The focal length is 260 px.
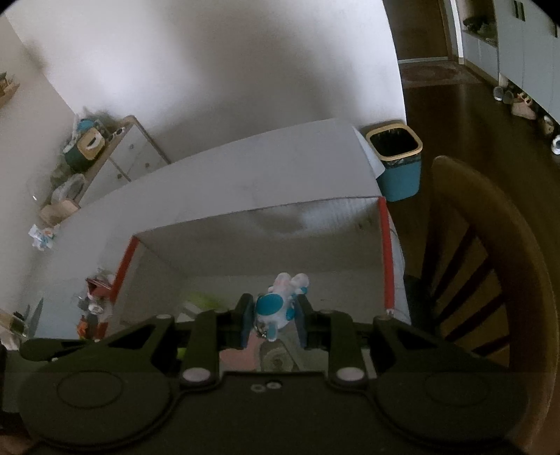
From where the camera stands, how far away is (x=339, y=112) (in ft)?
3.460

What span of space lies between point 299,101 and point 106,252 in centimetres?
96.0

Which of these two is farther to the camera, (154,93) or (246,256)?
(154,93)

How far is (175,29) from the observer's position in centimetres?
74.7

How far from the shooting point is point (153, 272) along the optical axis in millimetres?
298

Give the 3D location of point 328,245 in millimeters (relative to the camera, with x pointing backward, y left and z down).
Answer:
(-231, -50, 5)

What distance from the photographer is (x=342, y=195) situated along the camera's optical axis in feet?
1.076

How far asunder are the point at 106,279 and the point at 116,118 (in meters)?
1.111

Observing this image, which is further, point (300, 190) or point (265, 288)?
point (300, 190)

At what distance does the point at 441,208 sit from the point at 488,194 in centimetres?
11.9

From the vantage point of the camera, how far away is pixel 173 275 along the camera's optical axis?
1.079ft

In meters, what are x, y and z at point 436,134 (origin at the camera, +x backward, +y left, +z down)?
(-1.303, -1.022, -0.655)

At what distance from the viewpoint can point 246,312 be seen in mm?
112

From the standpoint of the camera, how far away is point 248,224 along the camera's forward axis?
22.8 centimetres

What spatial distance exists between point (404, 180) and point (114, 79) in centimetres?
143.5

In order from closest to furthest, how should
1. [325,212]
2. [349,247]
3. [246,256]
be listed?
[325,212], [349,247], [246,256]

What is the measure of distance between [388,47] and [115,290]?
116.2cm

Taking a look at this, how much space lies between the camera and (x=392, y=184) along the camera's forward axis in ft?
3.463

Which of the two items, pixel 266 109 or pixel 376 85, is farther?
pixel 266 109

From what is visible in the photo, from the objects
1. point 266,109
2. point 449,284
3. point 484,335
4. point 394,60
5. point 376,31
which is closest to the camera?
point 449,284

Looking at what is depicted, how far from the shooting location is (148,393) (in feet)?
0.151

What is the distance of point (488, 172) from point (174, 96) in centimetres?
164.8

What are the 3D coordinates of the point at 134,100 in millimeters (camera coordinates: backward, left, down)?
(-1015, 678, -679)
